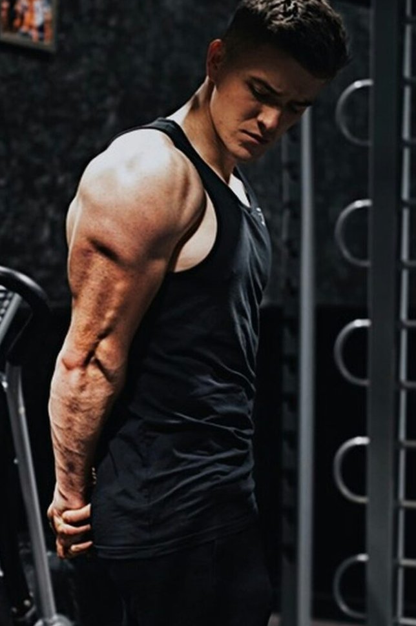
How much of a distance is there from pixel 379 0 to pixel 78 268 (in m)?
2.02

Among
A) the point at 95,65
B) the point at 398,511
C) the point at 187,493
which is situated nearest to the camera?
the point at 187,493

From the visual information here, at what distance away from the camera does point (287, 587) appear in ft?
15.0

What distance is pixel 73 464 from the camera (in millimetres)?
2280

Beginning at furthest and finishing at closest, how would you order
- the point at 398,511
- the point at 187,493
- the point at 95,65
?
1. the point at 95,65
2. the point at 398,511
3. the point at 187,493

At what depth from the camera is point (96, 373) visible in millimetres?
2216

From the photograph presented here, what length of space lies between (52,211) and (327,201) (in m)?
1.70

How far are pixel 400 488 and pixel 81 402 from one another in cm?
191

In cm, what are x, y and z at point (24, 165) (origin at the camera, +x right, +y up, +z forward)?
(-55, 44, 470)

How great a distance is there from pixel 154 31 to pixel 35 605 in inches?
96.0

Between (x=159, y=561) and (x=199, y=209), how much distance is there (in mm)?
503

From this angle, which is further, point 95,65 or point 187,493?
point 95,65

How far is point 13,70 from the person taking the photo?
4.67m

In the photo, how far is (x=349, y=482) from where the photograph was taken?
5756 millimetres

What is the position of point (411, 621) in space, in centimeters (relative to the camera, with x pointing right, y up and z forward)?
(51, -78, 390)

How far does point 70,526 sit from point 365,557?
183 cm

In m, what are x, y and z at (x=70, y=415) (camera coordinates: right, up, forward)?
(-0.20, -0.15, 2.25)

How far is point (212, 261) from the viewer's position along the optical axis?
7.33 ft

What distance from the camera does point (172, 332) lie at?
223cm

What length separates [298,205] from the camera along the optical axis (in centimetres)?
448

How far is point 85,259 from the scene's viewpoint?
218cm

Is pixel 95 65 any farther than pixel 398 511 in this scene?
Yes
